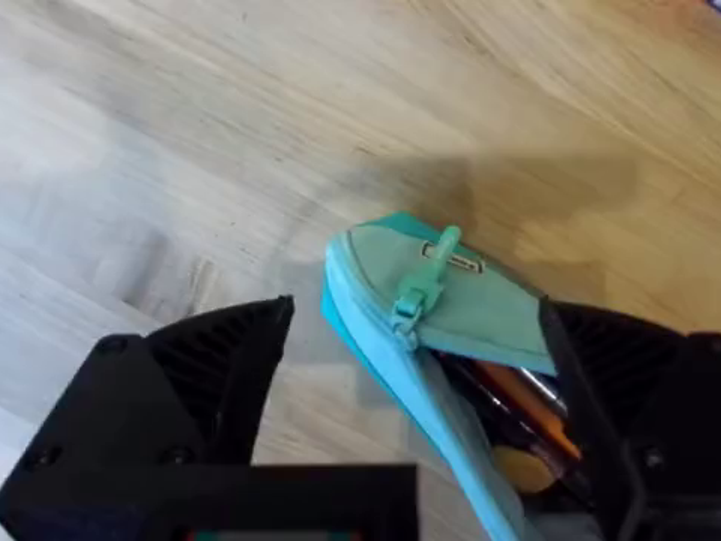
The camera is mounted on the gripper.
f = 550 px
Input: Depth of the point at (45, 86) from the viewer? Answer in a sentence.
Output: The range from the camera to the point at (45, 86) is 0.330 metres.
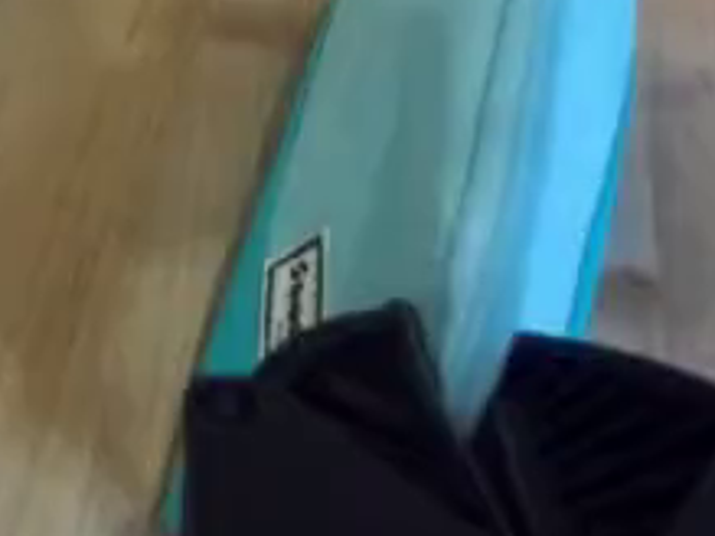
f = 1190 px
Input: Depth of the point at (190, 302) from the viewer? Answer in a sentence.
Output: The range from the camera to the point at (190, 302) is 0.282 metres.
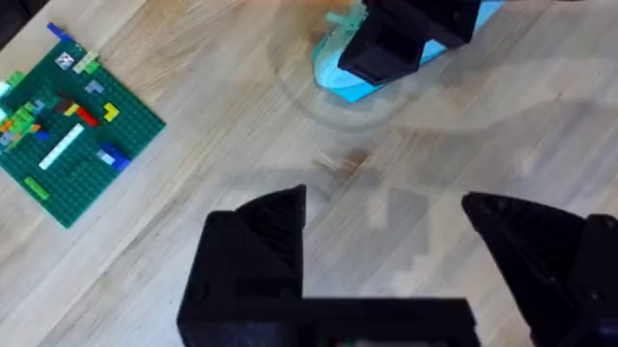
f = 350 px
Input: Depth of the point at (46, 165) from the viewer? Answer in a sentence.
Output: The range from the camera to the point at (46, 165) is 0.397 metres.
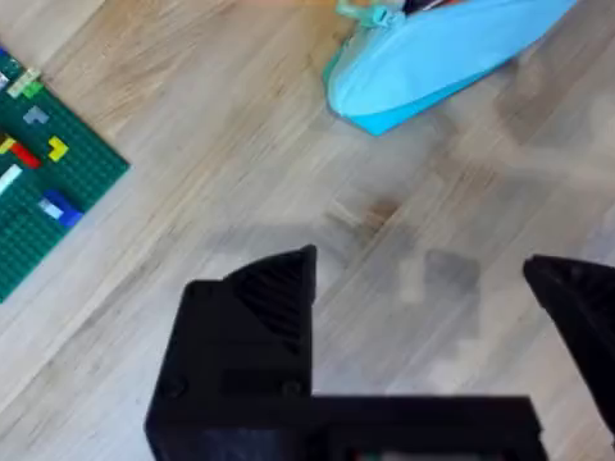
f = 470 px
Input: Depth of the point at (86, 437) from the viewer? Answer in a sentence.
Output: The range from the camera to the point at (86, 437) is 0.384 metres.
